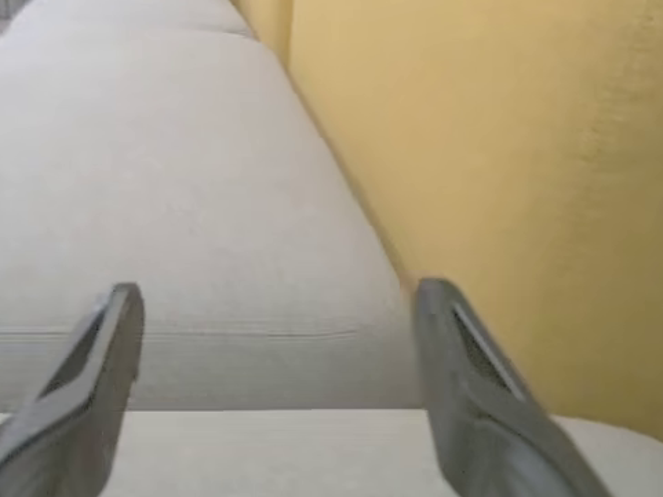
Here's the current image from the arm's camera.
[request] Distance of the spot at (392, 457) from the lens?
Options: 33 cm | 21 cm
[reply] 33 cm
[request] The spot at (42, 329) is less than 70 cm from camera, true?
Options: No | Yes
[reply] Yes
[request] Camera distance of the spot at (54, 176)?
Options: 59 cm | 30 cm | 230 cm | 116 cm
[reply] 59 cm
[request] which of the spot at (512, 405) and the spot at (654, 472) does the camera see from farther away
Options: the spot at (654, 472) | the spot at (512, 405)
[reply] the spot at (654, 472)
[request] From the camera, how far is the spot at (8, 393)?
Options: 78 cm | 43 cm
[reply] 43 cm
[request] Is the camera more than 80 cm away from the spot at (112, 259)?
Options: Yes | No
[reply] No
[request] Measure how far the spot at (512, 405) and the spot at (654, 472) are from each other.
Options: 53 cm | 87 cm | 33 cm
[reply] 33 cm
